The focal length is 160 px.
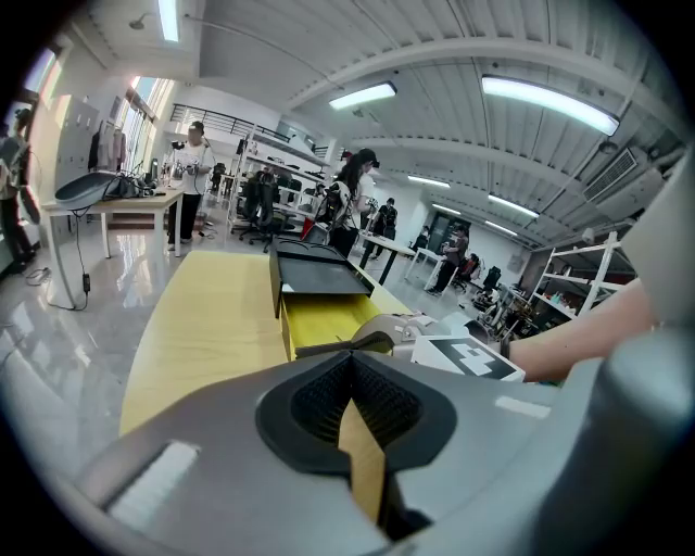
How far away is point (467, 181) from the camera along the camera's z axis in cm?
698.1

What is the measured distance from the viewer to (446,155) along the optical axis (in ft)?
18.56

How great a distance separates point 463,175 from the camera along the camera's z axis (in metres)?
6.62

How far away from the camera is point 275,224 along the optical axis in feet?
15.42

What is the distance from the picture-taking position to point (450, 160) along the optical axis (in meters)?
5.88

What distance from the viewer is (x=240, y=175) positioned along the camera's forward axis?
451.8cm

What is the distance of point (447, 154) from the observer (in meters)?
5.54

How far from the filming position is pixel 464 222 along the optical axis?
407.00 inches
